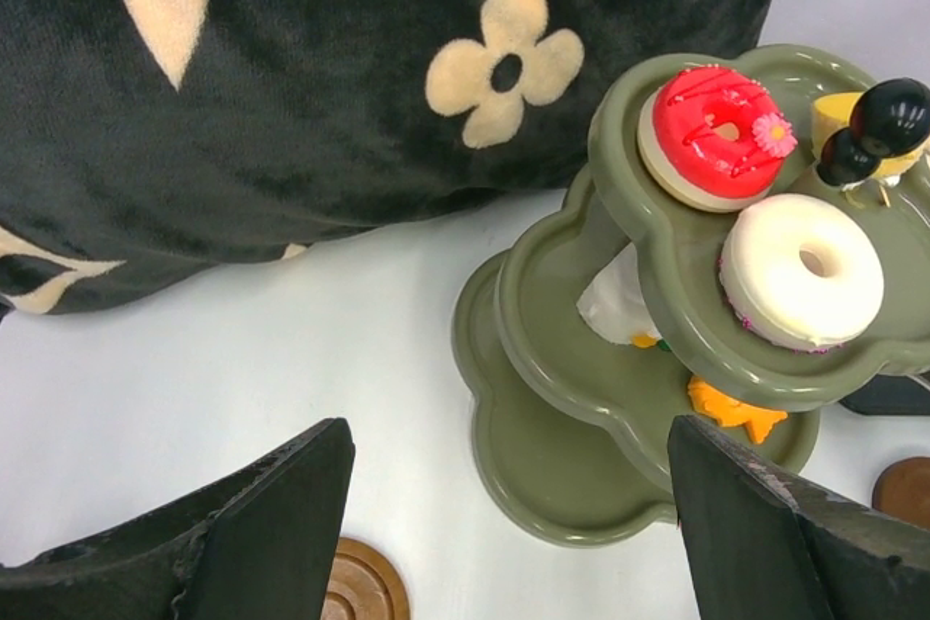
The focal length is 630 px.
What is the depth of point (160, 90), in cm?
30.6
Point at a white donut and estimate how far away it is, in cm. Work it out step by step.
Location: (800, 260)
Edge pixels: (767, 198), (833, 346)
Size in pixels = √((833 - 767)² + (346 - 198)²) = 162 px
Physical size ≈ 6.7 cm
Distance from the camera = focal length × physical size / size in pixels = 630 × 6.7 / 162 = 26.1 cm
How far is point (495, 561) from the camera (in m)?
0.444
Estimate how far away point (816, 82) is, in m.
0.327
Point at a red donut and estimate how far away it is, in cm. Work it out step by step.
Location: (714, 134)
Edge pixels: (648, 100), (776, 175)
Size in pixels = √((776 - 648)² + (175 - 100)²) = 148 px
Physical size ≈ 6.4 cm
Distance from the camera = focal length × physical size / size in pixels = 630 × 6.4 / 148 = 27.2 cm
